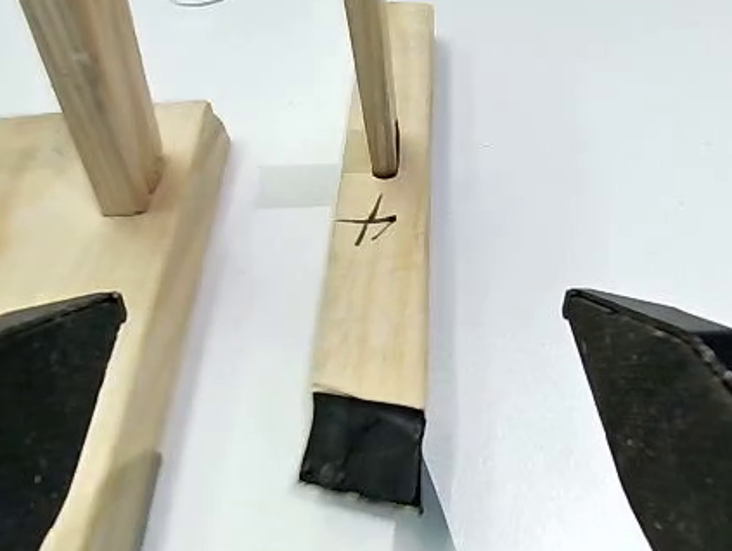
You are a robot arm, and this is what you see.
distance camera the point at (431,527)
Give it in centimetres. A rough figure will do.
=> In camera coordinates, the point at (431,527) has a depth of 16 centimetres.
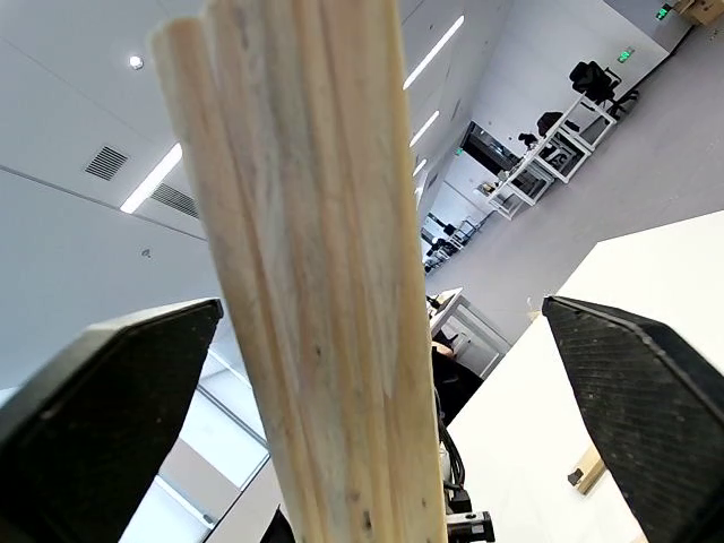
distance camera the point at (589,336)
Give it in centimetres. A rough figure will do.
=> In camera coordinates, the point at (589,336) has a depth of 8 centimetres.
